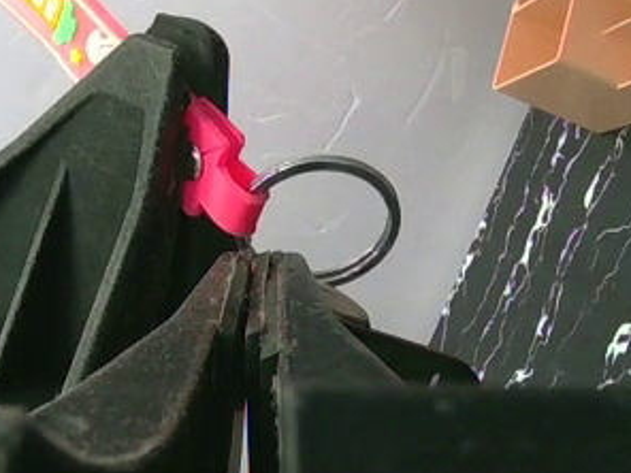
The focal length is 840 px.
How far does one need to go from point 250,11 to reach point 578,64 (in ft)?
0.980

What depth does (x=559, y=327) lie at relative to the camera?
57.8 centimetres

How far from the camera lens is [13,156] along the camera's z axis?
0.162 metres

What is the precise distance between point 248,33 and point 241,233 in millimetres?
583

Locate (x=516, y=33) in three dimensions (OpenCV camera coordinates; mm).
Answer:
(142, -143, 584)

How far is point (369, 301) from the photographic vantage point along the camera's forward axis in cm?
78.2

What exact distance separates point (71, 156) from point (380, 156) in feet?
1.983

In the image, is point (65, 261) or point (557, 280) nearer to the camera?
point (65, 261)

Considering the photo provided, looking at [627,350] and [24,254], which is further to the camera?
[627,350]

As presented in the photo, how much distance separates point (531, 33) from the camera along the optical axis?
579 mm

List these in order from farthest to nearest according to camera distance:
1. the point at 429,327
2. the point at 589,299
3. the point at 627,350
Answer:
the point at 429,327
the point at 589,299
the point at 627,350

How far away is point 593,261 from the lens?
563 mm

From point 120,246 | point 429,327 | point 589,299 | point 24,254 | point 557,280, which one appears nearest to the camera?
point 120,246

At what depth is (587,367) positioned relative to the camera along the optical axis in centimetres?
53.5

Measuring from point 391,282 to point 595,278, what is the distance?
9.94 inches

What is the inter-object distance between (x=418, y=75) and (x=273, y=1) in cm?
14.4

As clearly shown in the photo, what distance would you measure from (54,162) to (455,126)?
2.047 feet

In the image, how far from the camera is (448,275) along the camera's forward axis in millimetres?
766

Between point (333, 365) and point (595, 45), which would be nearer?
point (333, 365)

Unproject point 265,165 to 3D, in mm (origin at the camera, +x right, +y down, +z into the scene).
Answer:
(-44, -63, 735)

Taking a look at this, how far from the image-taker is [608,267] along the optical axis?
21.51 inches

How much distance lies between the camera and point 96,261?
6.32 inches

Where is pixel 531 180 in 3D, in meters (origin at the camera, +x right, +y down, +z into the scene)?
(0.176, -0.046, 0.683)
